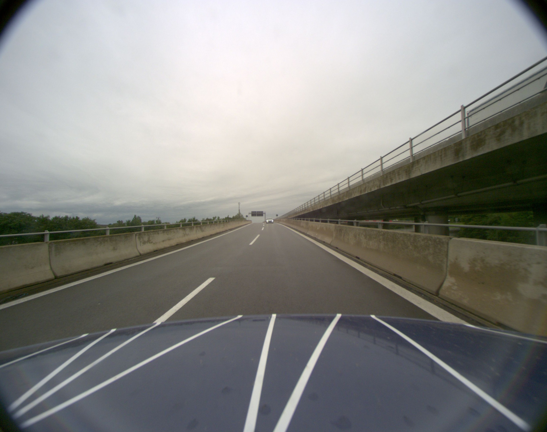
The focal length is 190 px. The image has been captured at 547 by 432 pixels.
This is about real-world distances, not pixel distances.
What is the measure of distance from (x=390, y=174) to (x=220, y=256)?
9.44 meters

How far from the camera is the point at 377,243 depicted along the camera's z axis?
5352mm

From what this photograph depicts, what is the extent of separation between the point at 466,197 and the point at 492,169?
57.9 inches

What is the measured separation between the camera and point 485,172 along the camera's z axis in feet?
23.8

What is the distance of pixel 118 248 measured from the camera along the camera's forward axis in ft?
24.1

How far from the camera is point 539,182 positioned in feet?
19.1

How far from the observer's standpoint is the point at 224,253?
30.5 ft

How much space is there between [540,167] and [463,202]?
334 cm

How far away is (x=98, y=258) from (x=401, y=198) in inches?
670

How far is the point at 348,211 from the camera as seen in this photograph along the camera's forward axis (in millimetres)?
23672

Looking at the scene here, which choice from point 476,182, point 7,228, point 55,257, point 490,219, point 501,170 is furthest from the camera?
point 490,219

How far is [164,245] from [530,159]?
14.6 m

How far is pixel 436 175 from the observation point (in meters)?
7.14

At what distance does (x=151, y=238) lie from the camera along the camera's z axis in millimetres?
9217

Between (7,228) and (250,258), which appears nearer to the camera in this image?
(250,258)

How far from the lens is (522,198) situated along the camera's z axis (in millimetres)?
7439

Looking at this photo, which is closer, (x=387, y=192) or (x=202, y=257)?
(x=202, y=257)

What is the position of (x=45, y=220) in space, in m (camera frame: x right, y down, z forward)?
(-72.43, 0.87, 60.67)

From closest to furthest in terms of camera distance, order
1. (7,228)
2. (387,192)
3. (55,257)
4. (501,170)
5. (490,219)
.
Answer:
(55,257) < (501,170) < (387,192) < (7,228) < (490,219)

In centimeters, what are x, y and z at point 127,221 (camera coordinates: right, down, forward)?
(-5366, 114, 7009)

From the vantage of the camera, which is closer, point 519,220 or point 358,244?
point 358,244

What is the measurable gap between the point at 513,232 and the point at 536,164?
90637mm

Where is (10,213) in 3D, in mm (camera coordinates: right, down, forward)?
(-79890, -1366, 58168)
